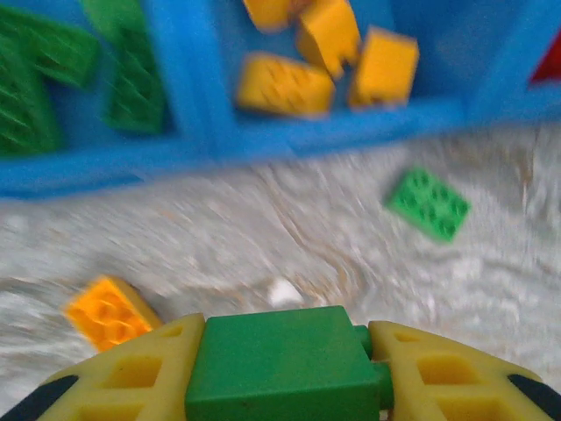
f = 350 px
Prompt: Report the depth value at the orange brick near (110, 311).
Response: 20cm.

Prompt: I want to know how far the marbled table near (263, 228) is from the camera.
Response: 23cm.

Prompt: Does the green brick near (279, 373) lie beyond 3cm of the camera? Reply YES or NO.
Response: YES.

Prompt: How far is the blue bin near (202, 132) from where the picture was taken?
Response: 16cm.

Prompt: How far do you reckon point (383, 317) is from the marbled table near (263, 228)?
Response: 10cm.

